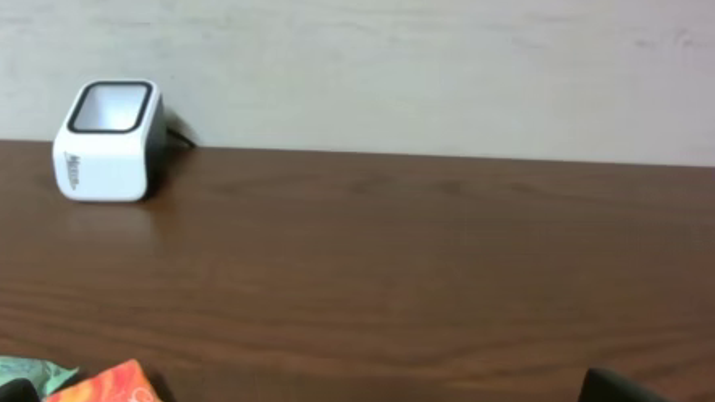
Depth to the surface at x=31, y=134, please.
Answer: From the lens, the surface at x=31, y=134 is about 611 mm away.
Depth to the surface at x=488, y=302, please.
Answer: From the lens, the surface at x=488, y=302 is about 383 mm away.
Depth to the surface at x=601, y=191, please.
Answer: From the lens, the surface at x=601, y=191 is about 547 mm away.
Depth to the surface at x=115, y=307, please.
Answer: From the lens, the surface at x=115, y=307 is about 351 mm away.
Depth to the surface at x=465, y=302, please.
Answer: From the lens, the surface at x=465, y=302 is about 381 mm away.
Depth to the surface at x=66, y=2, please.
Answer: From the lens, the surface at x=66, y=2 is about 542 mm away.
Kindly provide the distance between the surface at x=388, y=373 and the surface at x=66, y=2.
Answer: A straight line from the surface at x=388, y=373 to the surface at x=66, y=2 would be 511 mm long.
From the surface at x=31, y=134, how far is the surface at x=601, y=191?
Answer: A straight line from the surface at x=31, y=134 to the surface at x=601, y=191 would be 649 mm long.
